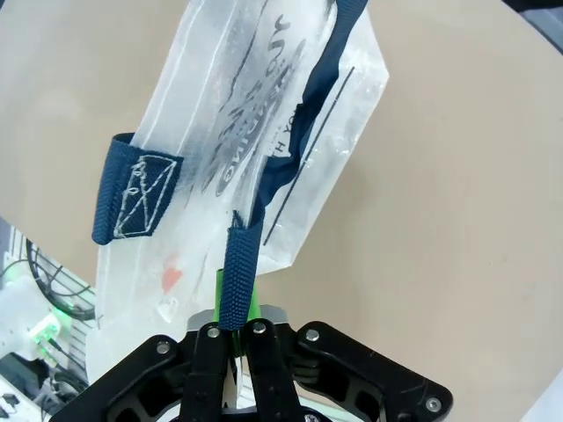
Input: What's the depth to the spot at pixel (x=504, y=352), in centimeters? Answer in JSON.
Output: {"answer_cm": 34.1}
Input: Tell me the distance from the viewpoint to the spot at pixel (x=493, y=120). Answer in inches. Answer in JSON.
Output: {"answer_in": 11.8}
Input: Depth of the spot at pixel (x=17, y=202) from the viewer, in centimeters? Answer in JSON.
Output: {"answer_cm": 42.2}
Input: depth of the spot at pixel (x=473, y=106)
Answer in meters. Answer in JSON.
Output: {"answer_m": 0.302}
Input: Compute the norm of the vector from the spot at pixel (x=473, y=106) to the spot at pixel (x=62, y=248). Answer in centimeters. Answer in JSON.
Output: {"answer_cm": 59.5}
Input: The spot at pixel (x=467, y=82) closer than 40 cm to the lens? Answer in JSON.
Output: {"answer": true}
